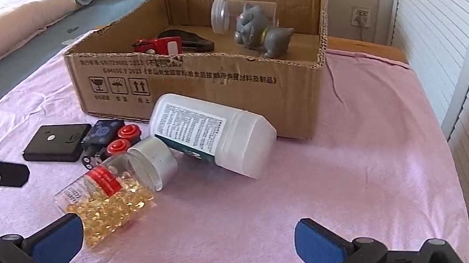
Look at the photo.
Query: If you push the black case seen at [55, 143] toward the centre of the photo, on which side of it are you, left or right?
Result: left
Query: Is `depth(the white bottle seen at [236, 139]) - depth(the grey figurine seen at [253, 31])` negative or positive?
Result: negative
